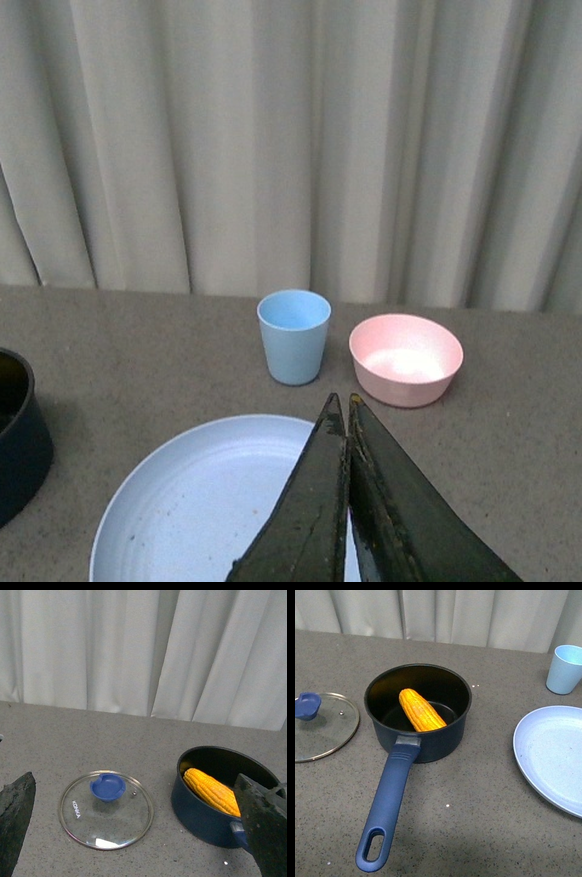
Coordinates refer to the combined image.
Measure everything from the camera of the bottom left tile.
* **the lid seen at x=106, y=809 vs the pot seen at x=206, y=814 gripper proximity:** the pot
